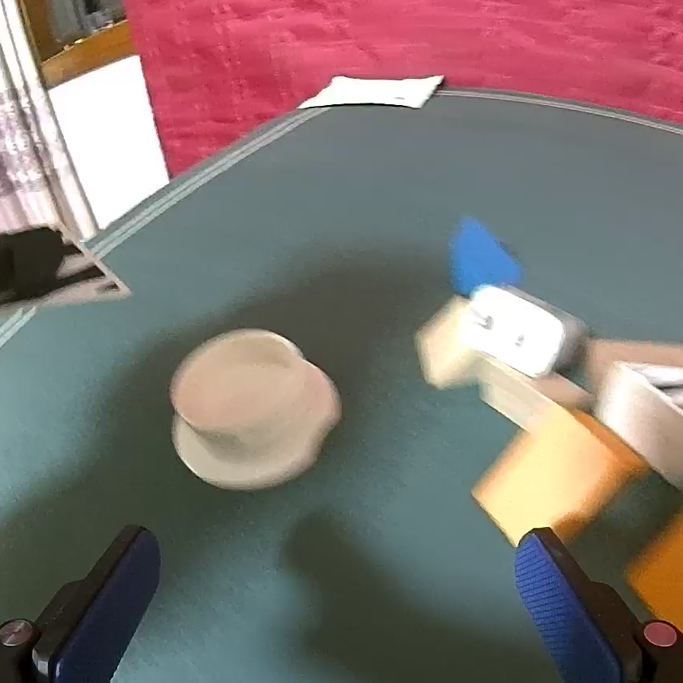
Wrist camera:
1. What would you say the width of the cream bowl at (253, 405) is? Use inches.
Approx. 2.4 inches
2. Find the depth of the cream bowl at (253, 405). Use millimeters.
Approx. 163 millimeters
